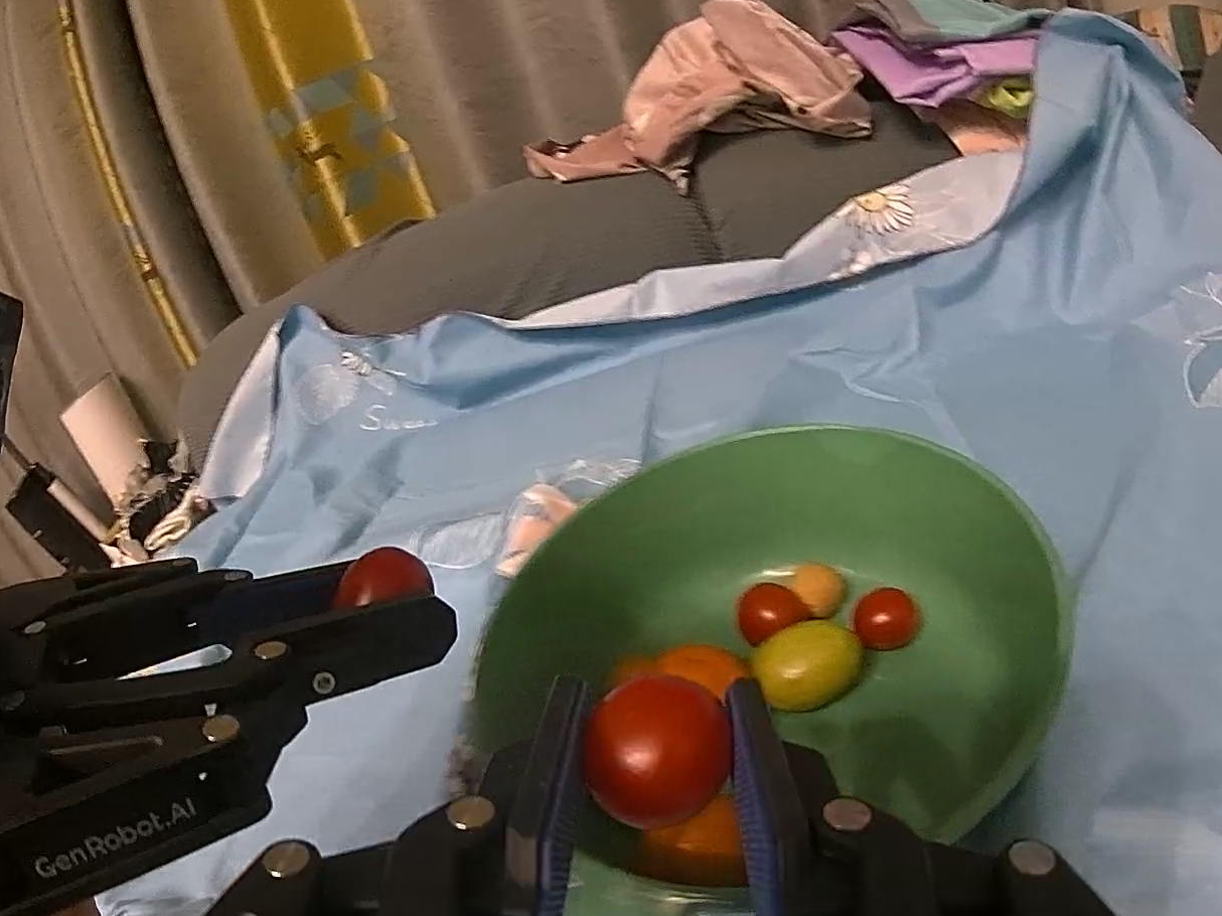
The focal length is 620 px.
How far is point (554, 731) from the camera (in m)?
0.099
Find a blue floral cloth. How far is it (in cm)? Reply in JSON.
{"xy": [1154, 353], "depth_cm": 34.4}
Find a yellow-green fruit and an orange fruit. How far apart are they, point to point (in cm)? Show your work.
Yellow-green fruit: pixel (801, 666), depth ~ 22.8 cm
Orange fruit: pixel (701, 662), depth ~ 23.2 cm
Offset in the image plane ~ 3.8 cm
Depth offset = 23.2 - 22.8 = 0.4 cm
Straight-line distance = sqrt(offset in the image plane**2 + depth offset**2) = sqrt(3.8**2 + 0.4**2) = 3.8 cm
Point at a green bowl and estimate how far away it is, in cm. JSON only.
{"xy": [941, 726], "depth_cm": 21.4}
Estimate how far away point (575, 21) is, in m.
0.723
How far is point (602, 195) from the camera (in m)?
0.561
